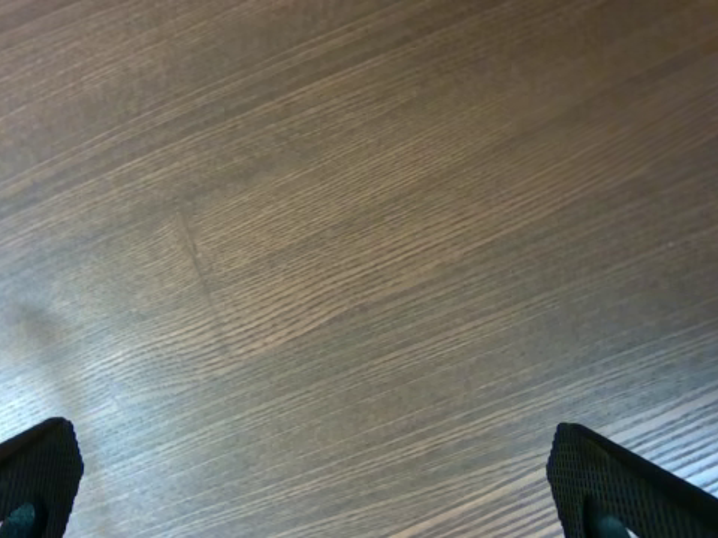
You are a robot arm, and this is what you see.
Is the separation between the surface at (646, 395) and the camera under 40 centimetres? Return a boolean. true
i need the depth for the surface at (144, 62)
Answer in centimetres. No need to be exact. 31 centimetres
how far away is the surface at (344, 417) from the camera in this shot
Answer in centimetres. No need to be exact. 28 centimetres
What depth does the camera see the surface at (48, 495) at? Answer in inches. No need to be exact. 3 inches
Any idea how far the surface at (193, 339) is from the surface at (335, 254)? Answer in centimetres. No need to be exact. 10 centimetres
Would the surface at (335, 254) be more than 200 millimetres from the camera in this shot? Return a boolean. true
